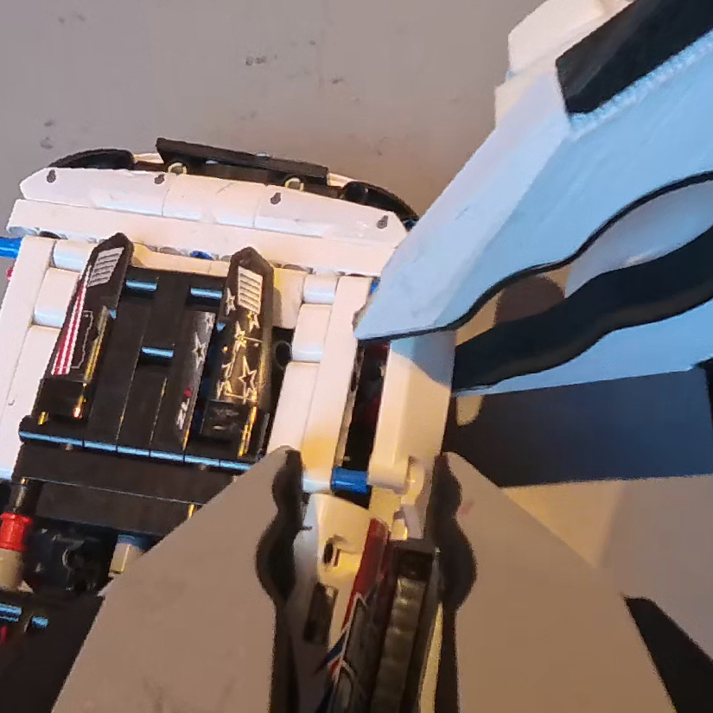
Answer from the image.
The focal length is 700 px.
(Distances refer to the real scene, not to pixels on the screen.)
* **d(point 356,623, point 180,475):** 5.0 centimeters
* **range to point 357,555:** 14.6 centimeters
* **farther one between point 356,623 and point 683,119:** Point 356,623
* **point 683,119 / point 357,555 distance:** 9.7 centimeters
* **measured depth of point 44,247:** 18.8 centimeters
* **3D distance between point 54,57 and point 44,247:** 13.0 centimeters
